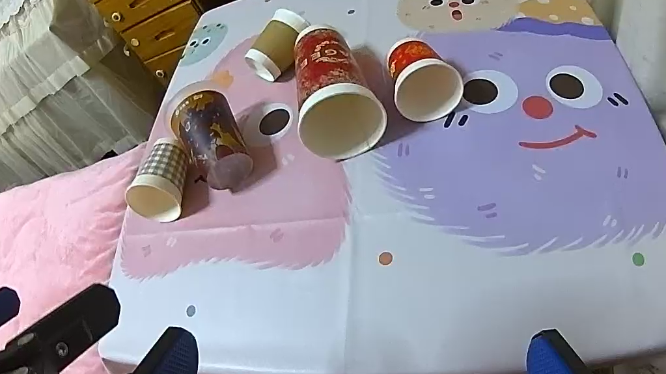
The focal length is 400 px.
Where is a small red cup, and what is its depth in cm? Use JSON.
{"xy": [422, 77], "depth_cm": 37.6}
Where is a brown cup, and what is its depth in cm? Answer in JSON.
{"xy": [274, 44], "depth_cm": 48.0}
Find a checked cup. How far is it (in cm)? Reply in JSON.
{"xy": [160, 181], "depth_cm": 41.6}
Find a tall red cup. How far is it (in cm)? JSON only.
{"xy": [336, 90], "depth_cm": 35.6}
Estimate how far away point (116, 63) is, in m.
1.211
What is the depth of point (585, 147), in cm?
35.8
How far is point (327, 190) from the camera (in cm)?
41.7
